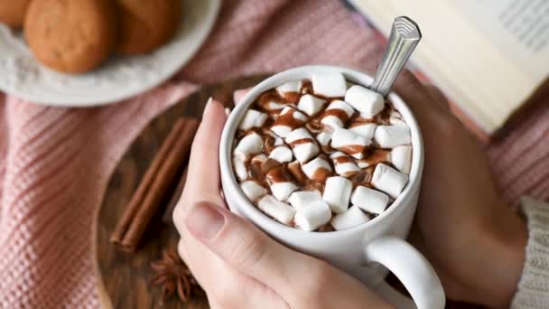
Of the white mug rim and the star anise, the more remote from the camera is the star anise.
The real width of the cinnamon stick near (154, 184) is roughly 15 millimeters.
The white mug rim measures 90 millimeters across.
The cinnamon stick near (154, 184) lies at a distance from the hot chocolate near (321, 153) of about 149 millimeters.
In real life, the marshmallow near (349, 142) is about 15 millimeters long.
In the real world, the longest dimension of the cinnamon stick near (154, 184) is about 86 millimeters.
Measured across, the hot chocolate comes to 78 millimeters.
The breadth of the star anise is about 29 millimeters.
